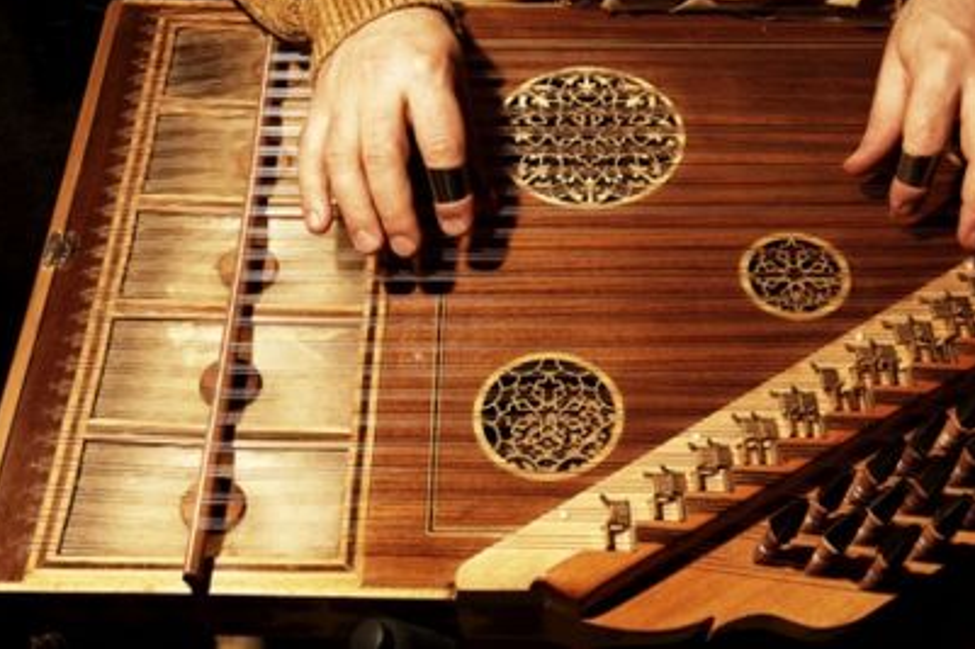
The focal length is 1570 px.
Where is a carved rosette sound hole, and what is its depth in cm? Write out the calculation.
Location: (592, 137)
Opposite edges: (511, 132), (682, 144)
Size in pixels = √((682 - 511)² + (144 - 132)²) = 171 px
Physical size ≈ 10.3 cm
Depth = focal length · physical size / size in pixels = 1570 · 10.3 / 171 = 94.6 cm
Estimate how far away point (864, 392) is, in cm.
83.5
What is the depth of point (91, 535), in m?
0.84
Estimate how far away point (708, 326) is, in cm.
86.6
